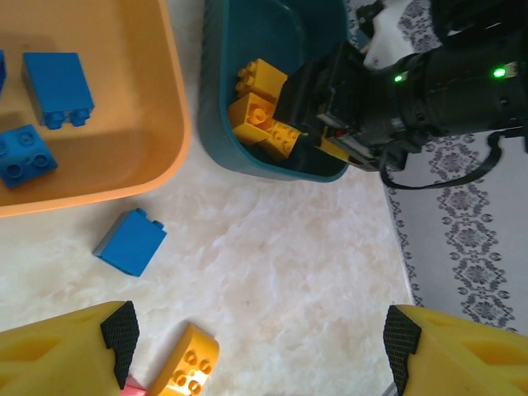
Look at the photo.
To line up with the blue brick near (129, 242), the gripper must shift left.
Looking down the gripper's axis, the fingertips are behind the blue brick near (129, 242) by 12.4 cm.
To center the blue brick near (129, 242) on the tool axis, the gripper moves 9.3 cm to the left and 5.6 cm down.
